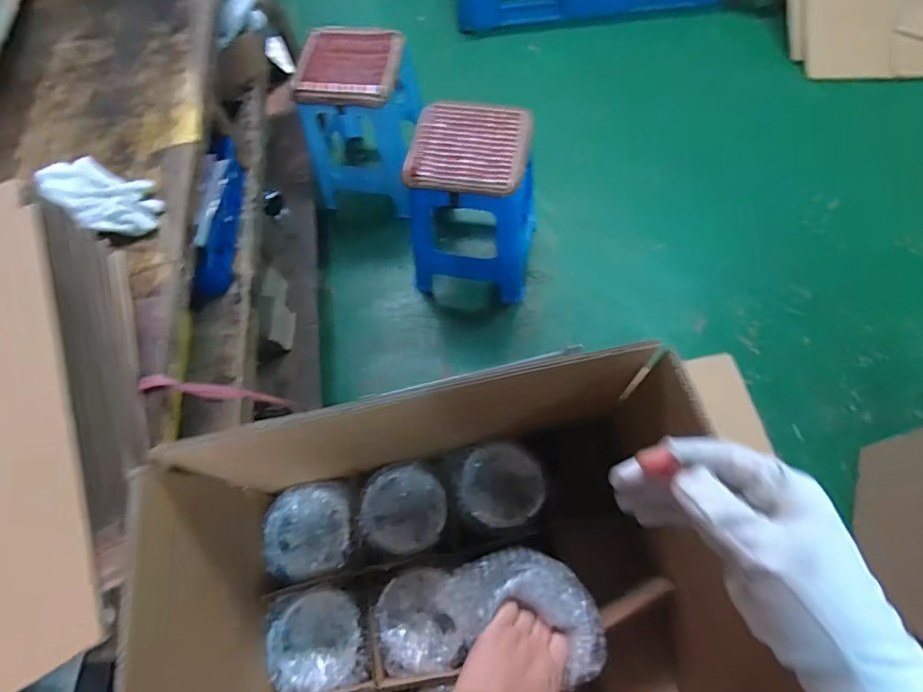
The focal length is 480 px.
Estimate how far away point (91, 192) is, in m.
0.69
